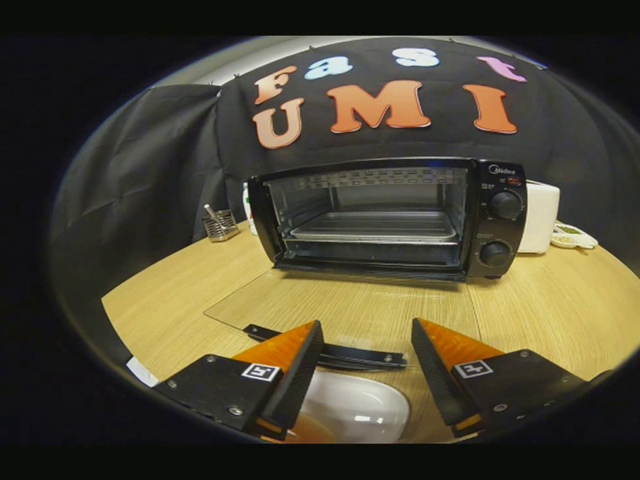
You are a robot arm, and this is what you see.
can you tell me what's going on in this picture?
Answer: a gripper with two black and orange fingers is in front of an open toaster oven on a table, with colourful letters on a black curtain behind it.
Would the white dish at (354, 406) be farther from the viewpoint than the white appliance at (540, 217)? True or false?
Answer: false
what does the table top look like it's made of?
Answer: it looks like it's made of light-coloured wood.
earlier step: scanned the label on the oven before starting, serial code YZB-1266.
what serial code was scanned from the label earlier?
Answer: the serial code was YZB-1266.
